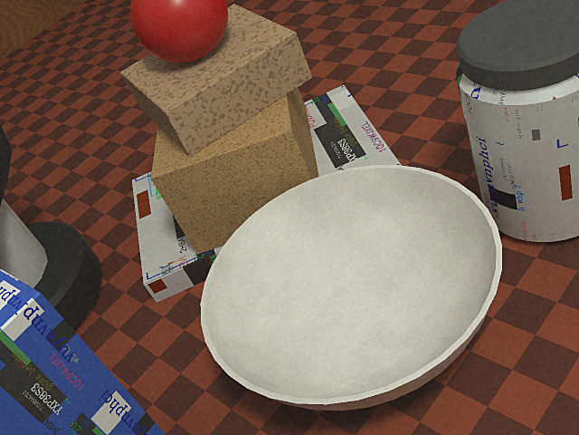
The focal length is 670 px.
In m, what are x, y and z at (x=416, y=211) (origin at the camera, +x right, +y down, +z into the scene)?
(0.079, -0.004, 0.414)

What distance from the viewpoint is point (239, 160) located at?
424mm

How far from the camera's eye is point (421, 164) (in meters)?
0.49

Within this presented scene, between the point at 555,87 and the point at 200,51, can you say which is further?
the point at 200,51

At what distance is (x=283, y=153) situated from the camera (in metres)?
0.42

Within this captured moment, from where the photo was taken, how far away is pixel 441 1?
0.66m

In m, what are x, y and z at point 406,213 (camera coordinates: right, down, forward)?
(0.073, -0.003, 0.418)

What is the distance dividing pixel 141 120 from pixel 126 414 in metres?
0.45

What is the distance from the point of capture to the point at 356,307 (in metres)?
0.41

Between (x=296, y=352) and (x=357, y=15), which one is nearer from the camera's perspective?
(x=296, y=352)

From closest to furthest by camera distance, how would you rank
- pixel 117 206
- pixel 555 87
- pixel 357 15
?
pixel 555 87, pixel 117 206, pixel 357 15

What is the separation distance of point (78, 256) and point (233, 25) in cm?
20.2

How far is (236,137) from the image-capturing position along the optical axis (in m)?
0.43

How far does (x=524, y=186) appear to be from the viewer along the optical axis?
37.1cm

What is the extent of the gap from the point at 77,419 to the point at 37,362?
0.03 metres

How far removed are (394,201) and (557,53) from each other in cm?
13.7

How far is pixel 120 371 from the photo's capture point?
444mm

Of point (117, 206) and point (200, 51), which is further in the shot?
point (117, 206)

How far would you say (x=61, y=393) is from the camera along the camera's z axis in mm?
260

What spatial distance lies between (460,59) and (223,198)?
6.89 inches

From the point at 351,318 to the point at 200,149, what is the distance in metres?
0.14

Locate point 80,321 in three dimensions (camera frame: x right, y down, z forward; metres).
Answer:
(-0.152, 0.075, 0.485)

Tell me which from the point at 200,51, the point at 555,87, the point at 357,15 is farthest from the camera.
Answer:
the point at 357,15
